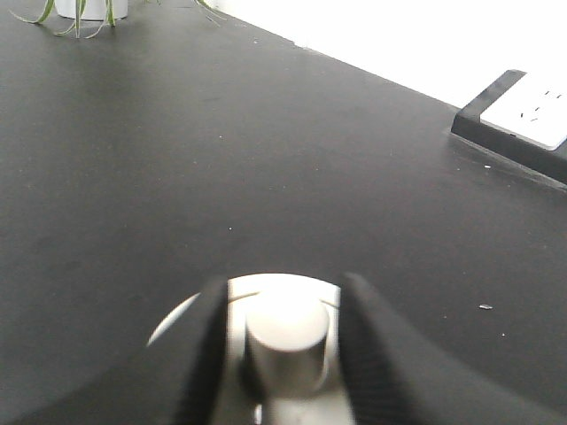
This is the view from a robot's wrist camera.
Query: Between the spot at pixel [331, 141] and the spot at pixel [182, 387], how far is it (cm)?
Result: 41.5 centimetres
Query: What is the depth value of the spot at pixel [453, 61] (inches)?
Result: 23.6 inches
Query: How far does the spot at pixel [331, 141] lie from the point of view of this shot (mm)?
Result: 473 millimetres
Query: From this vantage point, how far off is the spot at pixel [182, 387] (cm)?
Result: 7.6 centimetres
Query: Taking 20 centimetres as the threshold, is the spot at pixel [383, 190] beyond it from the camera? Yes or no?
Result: yes
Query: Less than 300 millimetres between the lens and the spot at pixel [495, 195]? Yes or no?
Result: no
